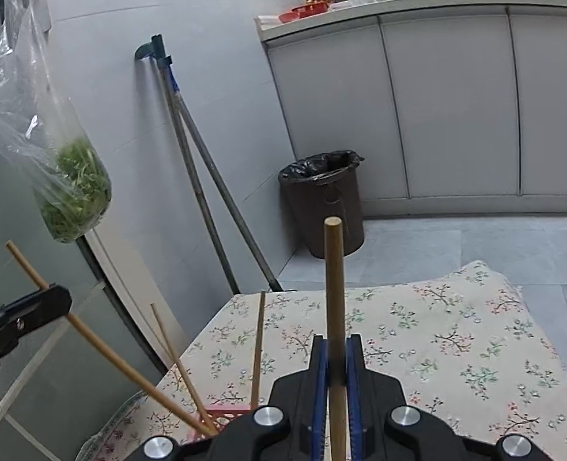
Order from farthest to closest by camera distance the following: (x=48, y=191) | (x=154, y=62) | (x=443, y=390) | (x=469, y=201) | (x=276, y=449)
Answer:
1. (x=469, y=201)
2. (x=154, y=62)
3. (x=443, y=390)
4. (x=48, y=191)
5. (x=276, y=449)

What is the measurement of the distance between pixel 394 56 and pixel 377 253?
2.133ft

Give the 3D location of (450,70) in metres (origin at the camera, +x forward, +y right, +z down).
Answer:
(0.932, 0.493, -0.509)

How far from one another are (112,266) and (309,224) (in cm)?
74.7

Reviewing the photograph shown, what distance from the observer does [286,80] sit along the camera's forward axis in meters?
1.181

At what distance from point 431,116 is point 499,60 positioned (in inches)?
11.82

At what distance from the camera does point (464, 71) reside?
0.910m

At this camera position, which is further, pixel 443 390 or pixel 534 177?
pixel 534 177

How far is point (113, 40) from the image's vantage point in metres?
0.610

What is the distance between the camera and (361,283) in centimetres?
103.1

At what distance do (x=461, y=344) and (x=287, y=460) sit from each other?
0.428 m

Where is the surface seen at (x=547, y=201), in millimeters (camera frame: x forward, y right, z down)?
(983, 907, -123)

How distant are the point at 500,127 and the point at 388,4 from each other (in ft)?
1.734

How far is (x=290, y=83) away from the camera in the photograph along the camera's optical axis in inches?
46.43

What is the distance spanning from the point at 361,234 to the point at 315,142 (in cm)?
37.2

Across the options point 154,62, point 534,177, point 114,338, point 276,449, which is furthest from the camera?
point 534,177

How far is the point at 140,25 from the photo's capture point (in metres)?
0.668

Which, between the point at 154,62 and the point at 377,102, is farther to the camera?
the point at 377,102

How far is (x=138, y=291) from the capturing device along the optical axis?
21.60 inches

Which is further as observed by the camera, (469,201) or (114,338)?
(469,201)

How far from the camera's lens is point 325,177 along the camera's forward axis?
3.386 ft

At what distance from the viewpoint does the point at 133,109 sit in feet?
2.239

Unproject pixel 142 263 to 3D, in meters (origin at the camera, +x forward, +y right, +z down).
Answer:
(0.566, -0.241, 0.051)
